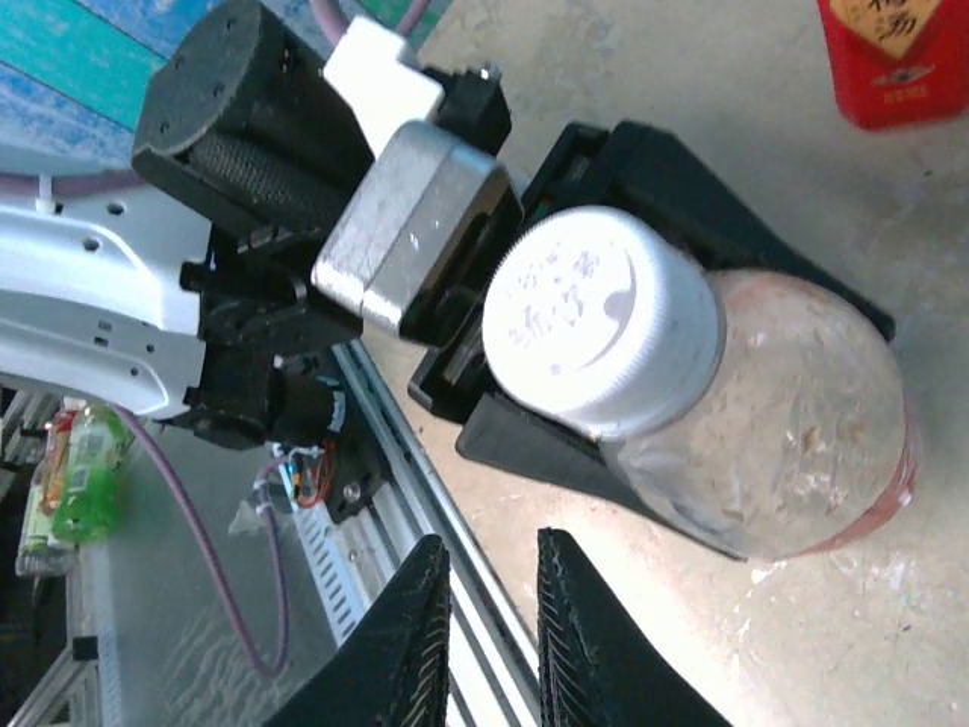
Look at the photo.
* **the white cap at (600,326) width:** 3.6 centimetres
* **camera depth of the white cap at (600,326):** 7.9 centimetres
